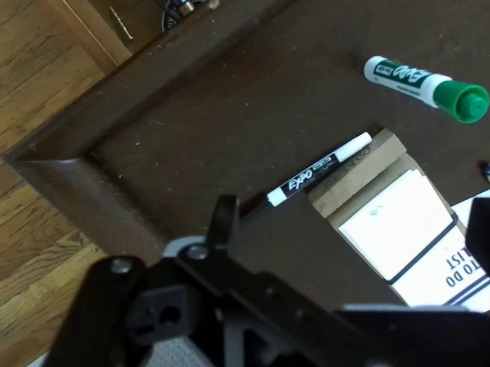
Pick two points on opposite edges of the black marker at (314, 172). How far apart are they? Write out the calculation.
Physical size ≈ 9.2 cm
Endpoints: (268, 202), (371, 136)
Size in pixels = √((371 - 268)² + (202 - 136)²) = 122 px
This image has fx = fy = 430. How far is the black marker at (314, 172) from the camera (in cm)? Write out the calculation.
Distance = focal length × physical size / size in pixels = 430 × 9.2 / 122 = 32.4 cm
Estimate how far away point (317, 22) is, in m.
0.29
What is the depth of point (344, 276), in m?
0.37
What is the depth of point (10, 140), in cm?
92.8
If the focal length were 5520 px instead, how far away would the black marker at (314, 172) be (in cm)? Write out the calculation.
Distance = focal length × physical size / size in pixels = 5520 × 9.2 / 122 = 416.3 cm
